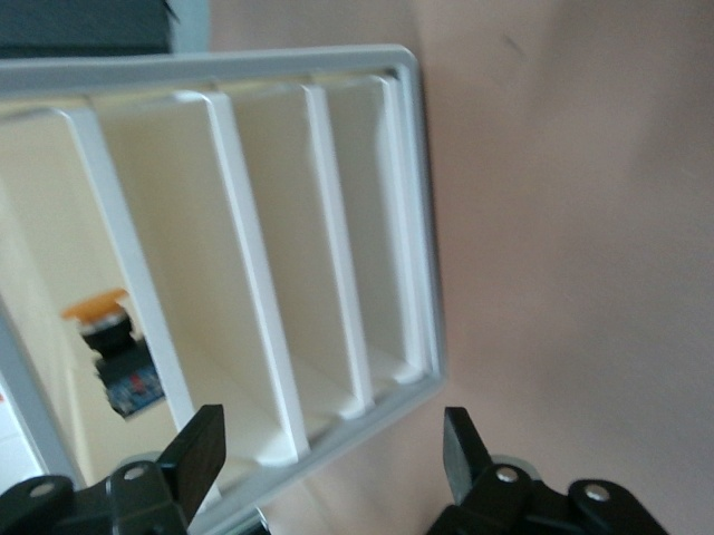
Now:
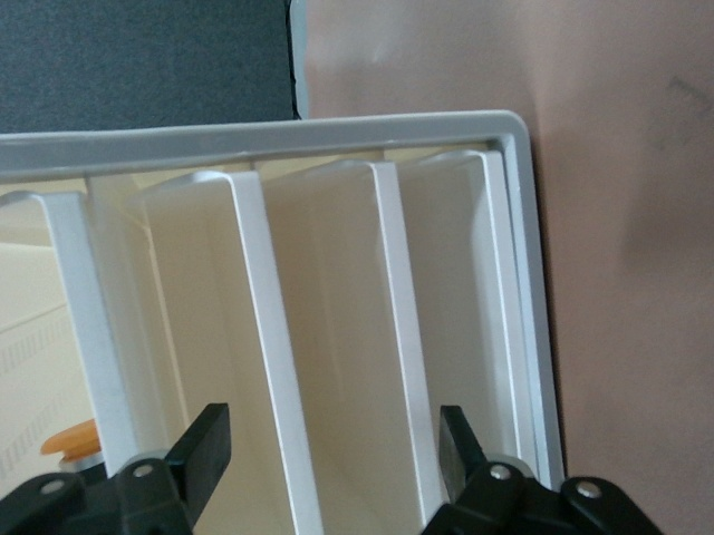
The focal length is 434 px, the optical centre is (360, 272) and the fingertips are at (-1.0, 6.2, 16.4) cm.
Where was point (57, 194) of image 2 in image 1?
[75, 110]
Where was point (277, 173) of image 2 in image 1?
[230, 92]
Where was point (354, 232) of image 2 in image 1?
[289, 142]
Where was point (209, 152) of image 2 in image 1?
[185, 76]
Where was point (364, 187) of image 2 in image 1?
[300, 108]
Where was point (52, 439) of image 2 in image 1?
[71, 307]
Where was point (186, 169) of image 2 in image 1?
[167, 91]
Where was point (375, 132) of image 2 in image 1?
[307, 61]
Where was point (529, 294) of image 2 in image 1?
[417, 193]
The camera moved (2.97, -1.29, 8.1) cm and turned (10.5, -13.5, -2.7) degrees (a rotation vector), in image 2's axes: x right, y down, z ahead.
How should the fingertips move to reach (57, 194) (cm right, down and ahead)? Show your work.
Same point in image 1: (75, 110)
Lens distortion: small
With the camera's turn undone = (75, 110) rotated by (-10.5, 13.5, 2.7) degrees = (218, 199)
Shift in x = 218 - 57 = 161 px
Pixels from centre = 218 - 360 = -142 px
Depth = (focal length * move right - pixels from centre * move ahead) / shift = (434 * 2.97 - (-142) * 8.1) / 161 = (1288.98 - (-1150.2)) / 161 = 2439.18 / 161 = 15.2 cm
Right of the camera ≈ -10.8 cm
Down from the camera ≈ -2.8 cm
Offset = (right, down, depth) - fingertips = (-10.8, -2.8, 15.2) - (-1.0, 6.2, 16.4) = (-9.8, -9.0, -1.2) cm
Is that point where the fingertips would close? no
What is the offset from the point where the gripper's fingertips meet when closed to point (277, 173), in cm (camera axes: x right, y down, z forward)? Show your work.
Same point in image 1: (230, 92)
Lens distortion: small
With the camera's turn undone = (230, 92) rotated by (-10.5, 13.5, 2.7) degrees = (346, 182)
Shift in x = 346 - 277 = 69 px
Pixels from centre = 346 - 360 = -14 px
Depth = (focal length * move right - pixels from centre * move ahead) / shift = (434 * 2.97 - (-14) * 8.1) / 69 = (1288.98 - (-113.4)) / 69 = 1402.38 / 69 = 20.3 cm
Right of the camera = (x - centre x) * depth / focal length = (277 - 360) * 20.3 / 434 = -3.9 cm
Down from the camera = (y - centre y) * depth / focal length = (173 - 272) * 20.3 / 434 = -4.6 cm
Offset = (right, down, depth) - fingertips = (-3.9, -4.6, 20.3) - (-1.0, 6.2, 16.4) = (-2.9, -10.8, 3.9) cm
Is that point where the fingertips would close? no
